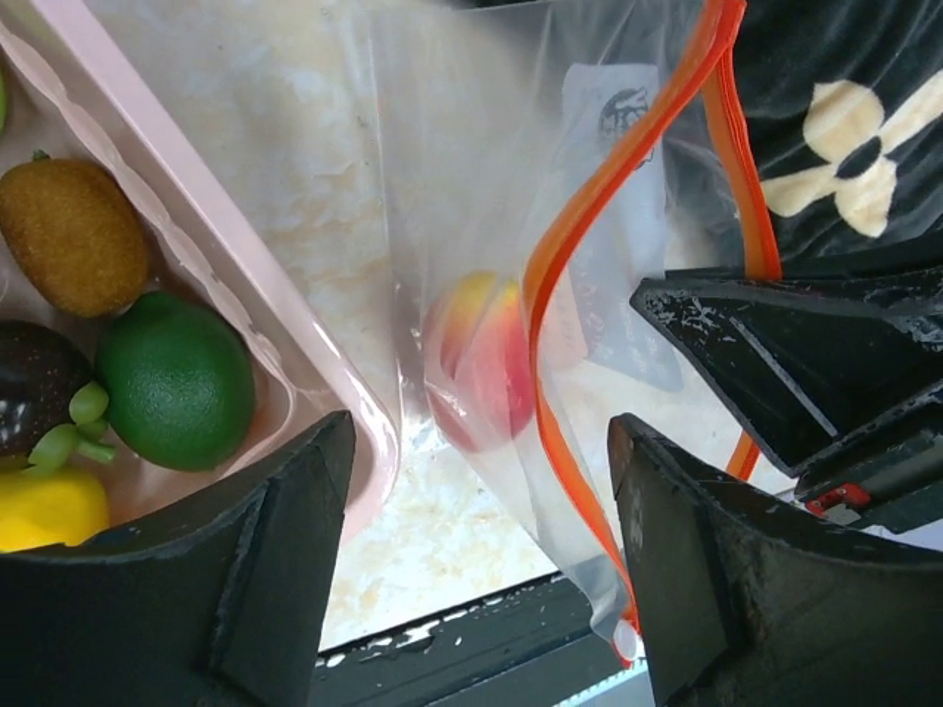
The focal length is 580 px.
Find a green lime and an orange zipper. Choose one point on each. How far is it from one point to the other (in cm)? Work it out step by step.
Green lime: at (171, 364), depth ≈ 25.7 cm
Orange zipper: at (718, 22), depth ≈ 12.4 cm
Gap across the image ≈ 20.5 cm
Depth gap = 25.7 − 12.4 = 13.3 cm
Straight-line distance = √(gap across the image² + depth gap²) = √(20.5² + 13.3²) = 24.4 cm
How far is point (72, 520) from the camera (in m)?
0.247
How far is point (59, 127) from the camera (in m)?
0.273
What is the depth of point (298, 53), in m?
0.323
